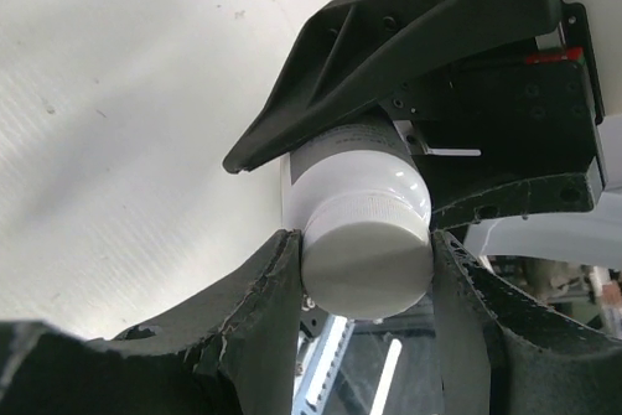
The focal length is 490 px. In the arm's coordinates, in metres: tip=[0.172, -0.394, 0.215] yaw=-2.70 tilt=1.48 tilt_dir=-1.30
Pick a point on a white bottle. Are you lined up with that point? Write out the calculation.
White bottle: pixel (356, 193)
Going straight down, the gripper lands at: (28, 309)
Error right in the picture ≈ -0.015 m, after correcting for the viewing angle (in raw pixels, the point is right of the landing spot)
Error up in the picture ≈ 0.007 m
Picture right, in the arm's axes = (cos(yaw), sin(yaw)) = (cos(-2.70), sin(-2.70)) = (-0.904, -0.427)
Picture up, in the arm's axes = (-sin(yaw), cos(yaw)) = (0.427, -0.904)
Move = error right × picture right + error up × picture up = -0.015 × (-0.904, -0.427) + 0.007 × (0.427, -0.904) = (0.017, 0.000) m
New position = tip + move = (0.172, -0.394) + (0.017, 0.000) = (0.189, -0.394) m
Length of the move = √(0.017² + 0.000²) = 0.017 m
Lined up (within 0.02 m)? 0.017 < 0.02, so yes
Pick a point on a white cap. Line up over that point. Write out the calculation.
White cap: pixel (366, 244)
Going straight down, the gripper lands at: (28, 309)
Error right in the picture ≈ -0.014 m, after correcting for the viewing angle (in raw pixels, the point is right of the landing spot)
Error up in the picture ≈ -0.008 m, after correcting for the viewing angle (in raw pixels, the point is above the landing spot)
Picture right, in the arm's axes = (cos(yaw), sin(yaw)) = (cos(-2.70), sin(-2.70)) = (-0.904, -0.427)
Picture up, in the arm's axes = (-sin(yaw), cos(yaw)) = (0.427, -0.904)
Move = error right × picture right + error up × picture up = -0.014 × (-0.904, -0.427) + (-0.008) × (0.427, -0.904) = (0.009, 0.013) m
New position = tip + move = (0.172, -0.394) + (0.009, 0.013) = (0.181, -0.381) m
Length of the move = √(0.009² + 0.013²) = 0.016 m
Lined up already (within 0.02 m)? 0.016 < 0.02, so yes
